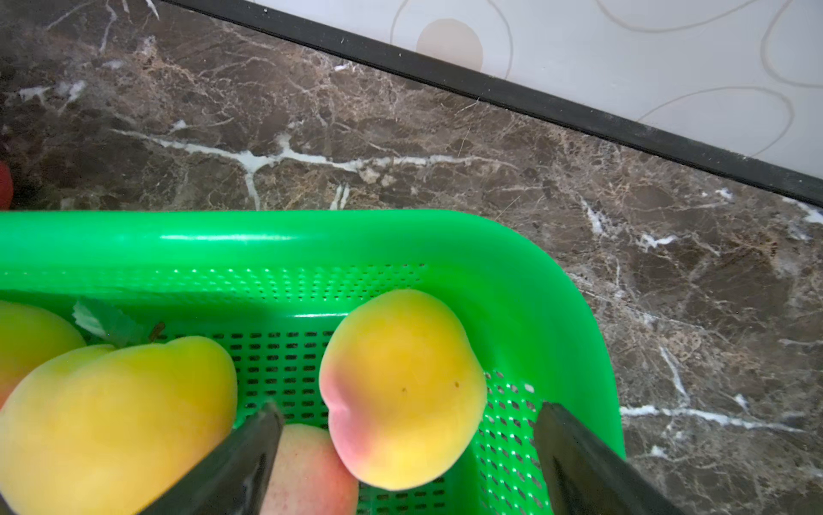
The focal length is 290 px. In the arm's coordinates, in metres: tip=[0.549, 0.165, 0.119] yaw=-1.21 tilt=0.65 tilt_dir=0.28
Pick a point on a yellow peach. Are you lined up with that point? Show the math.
Yellow peach: pixel (401, 387)
Going straight down, the gripper lands at: (409, 403)
Error right in the image ≈ -0.003 m
Error up in the image ≈ 0.006 m
Image right, in the arm's axes = (cos(yaw), sin(yaw)) = (cos(-1.21), sin(-1.21)) = (0.353, -0.936)
Image up, in the arm's axes = (-sin(yaw), cos(yaw)) = (0.936, 0.353)
Move = error right × image right + error up × image up = -0.003 × (0.353, -0.936) + 0.006 × (0.936, 0.353) = (0.005, 0.005) m
Target = tip + move = (0.549, 0.165) + (0.005, 0.005) = (0.554, 0.170) m
Length of the move = √(0.005² + 0.005²) = 0.007 m
Lined up (within 0.02 m)? 0.007 < 0.02, so yes
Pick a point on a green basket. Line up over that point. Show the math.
Green basket: pixel (267, 236)
Going straight down, the gripper lands at: (409, 403)
Error right in the image ≈ -0.053 m
Error up in the image ≈ 0.057 m
Image right, in the arm's axes = (cos(yaw), sin(yaw)) = (cos(-1.21), sin(-1.21)) = (0.353, -0.936)
Image up, in the arm's axes = (-sin(yaw), cos(yaw)) = (0.936, 0.353)
Move = error right × image right + error up × image up = -0.053 × (0.353, -0.936) + 0.057 × (0.936, 0.353) = (0.035, 0.070) m
Target = tip + move = (0.549, 0.165) + (0.035, 0.070) = (0.584, 0.235) m
Length of the move = √(0.035² + 0.070²) = 0.078 m
Lined up before moving (within 0.02 m)? 0.078 ≥ 0.02, so no
